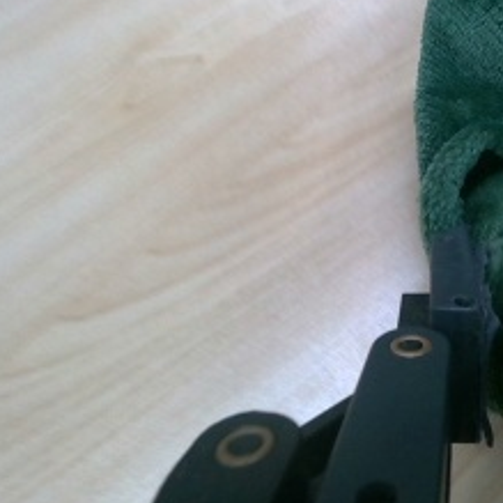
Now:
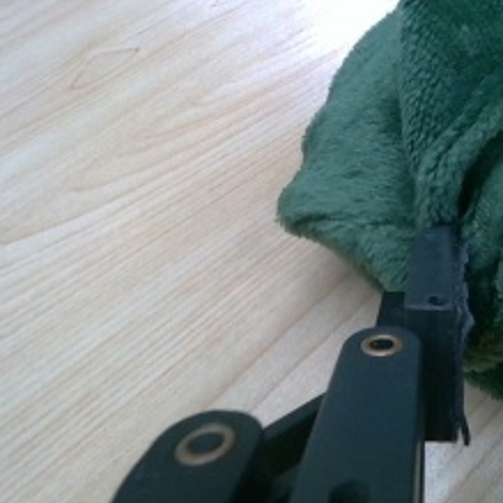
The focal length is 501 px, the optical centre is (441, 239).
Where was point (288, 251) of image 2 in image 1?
hidden
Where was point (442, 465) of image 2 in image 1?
out of view
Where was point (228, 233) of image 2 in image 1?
[345, 323]
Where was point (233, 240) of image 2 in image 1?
[352, 332]
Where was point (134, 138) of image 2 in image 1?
[215, 186]
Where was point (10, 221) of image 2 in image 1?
[80, 289]
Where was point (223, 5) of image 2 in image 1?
[299, 3]
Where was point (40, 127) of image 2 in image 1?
[94, 160]
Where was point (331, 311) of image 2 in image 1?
hidden
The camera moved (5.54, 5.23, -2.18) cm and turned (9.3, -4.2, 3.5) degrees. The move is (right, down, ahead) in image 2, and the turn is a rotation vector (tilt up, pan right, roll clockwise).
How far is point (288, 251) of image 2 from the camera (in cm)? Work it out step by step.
Match in image 1: hidden, so can't triangulate
Depth ~ 16.1 cm
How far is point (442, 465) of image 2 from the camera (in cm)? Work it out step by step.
Match in image 1: out of view, so can't triangulate
Depth ~ 12.7 cm
